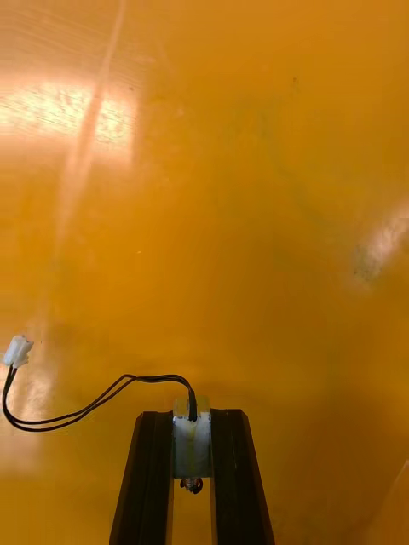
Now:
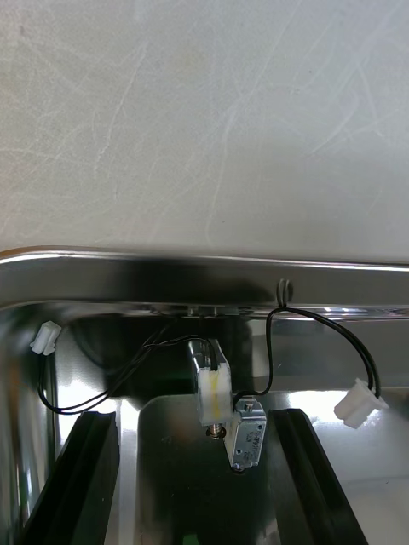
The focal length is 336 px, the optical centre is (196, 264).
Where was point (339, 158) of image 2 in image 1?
out of view
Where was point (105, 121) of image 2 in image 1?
out of view
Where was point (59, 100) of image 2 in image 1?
out of view
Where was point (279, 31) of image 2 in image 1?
out of view
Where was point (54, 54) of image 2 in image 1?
out of view
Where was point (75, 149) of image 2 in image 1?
out of view
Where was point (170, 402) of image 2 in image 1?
out of view
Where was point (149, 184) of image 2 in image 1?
out of view
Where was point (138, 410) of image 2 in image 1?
out of view
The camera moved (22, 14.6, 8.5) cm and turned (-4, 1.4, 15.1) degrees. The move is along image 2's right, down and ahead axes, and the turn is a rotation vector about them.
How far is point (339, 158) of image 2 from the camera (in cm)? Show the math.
Match in image 1: out of view, so can't triangulate
Depth by eye ≈ 10.5 cm
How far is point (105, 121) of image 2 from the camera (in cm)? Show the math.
Match in image 1: out of view, so can't triangulate
Depth by eye ≈ 9.3 cm
